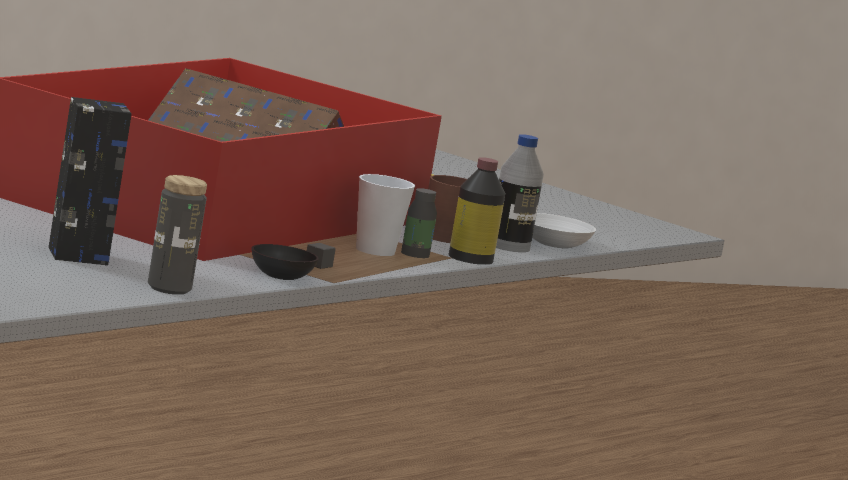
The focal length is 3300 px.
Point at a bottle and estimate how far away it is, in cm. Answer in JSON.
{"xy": [478, 215], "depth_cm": 486.7}
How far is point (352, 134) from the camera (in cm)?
486.2
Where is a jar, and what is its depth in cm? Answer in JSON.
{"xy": [177, 235], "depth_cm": 435.8}
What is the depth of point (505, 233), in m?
5.009
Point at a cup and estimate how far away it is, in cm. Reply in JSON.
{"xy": [381, 213], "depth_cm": 480.5}
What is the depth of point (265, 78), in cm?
523.2
